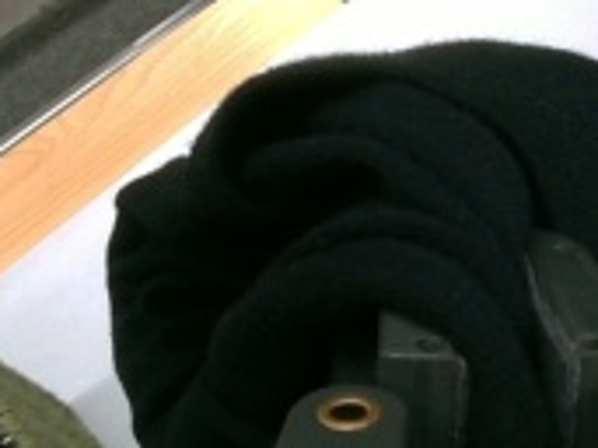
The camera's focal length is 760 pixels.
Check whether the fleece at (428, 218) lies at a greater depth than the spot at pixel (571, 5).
Nope.
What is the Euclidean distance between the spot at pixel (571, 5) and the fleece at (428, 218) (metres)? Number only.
0.490
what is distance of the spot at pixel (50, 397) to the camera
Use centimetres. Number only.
40.4
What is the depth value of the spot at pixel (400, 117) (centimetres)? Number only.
11.5
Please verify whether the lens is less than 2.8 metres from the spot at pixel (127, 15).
Yep.
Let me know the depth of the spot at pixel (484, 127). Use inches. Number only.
4.7
